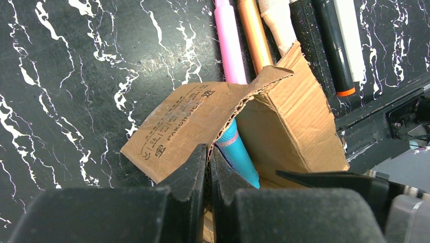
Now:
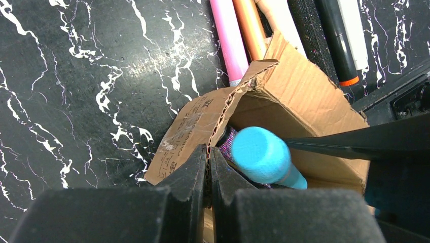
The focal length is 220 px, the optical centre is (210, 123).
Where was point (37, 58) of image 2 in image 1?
[66, 60]
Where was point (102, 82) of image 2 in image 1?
[120, 83]
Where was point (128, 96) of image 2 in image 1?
[142, 97]
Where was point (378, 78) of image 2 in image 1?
[375, 89]
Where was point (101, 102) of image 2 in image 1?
[119, 101]
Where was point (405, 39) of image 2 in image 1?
[403, 54]
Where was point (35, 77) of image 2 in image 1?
[63, 76]
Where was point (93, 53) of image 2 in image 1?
[114, 57]
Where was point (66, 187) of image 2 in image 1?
[84, 175]
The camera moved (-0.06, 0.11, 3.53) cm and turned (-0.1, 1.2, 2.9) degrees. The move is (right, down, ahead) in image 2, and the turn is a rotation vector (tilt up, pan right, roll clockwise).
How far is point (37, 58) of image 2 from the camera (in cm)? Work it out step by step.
In image 1: (66, 60)
Lens distortion: small
Without the rotation = (66, 60) rotated by (0.1, -1.2, -2.9) degrees = (56, 66)
Shift in x = 56 − 37 = 19 px
Pixels from centre = 56 − 210 = -154 px
Depth = (focal length × move right − pixels from centre × move ahead) / shift = (220 × (-0.06) − (-154) × 3.53) / 19 = (-13.2 − (-543.62)) / 19 = 530.42 / 19 = 27.9 cm
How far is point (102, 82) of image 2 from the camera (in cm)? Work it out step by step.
In image 1: (120, 83)
Lens distortion: small
Without the rotation = (120, 83) rotated by (0.1, -1.2, -2.9) degrees = (113, 87)
Shift in x = 113 − 102 = 11 px
Pixels from centre = 113 − 210 = -97 px
Depth = (focal length × move right − pixels from centre × move ahead) / shift = (220 × (-0.06) − (-97) × 3.53) / 11 = (-13.2 − (-342.41)) / 11 = 329.21 / 11 = 29.9 cm
